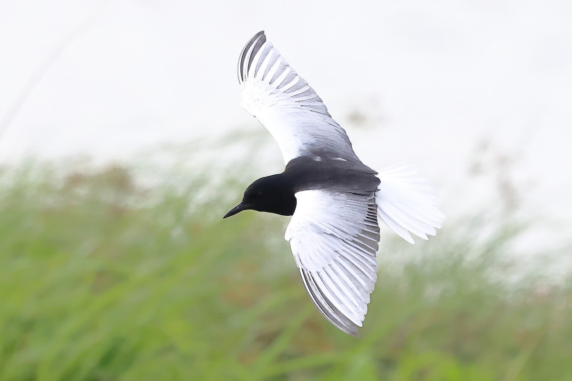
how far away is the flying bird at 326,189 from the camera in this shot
Estimated at 1.222 meters.

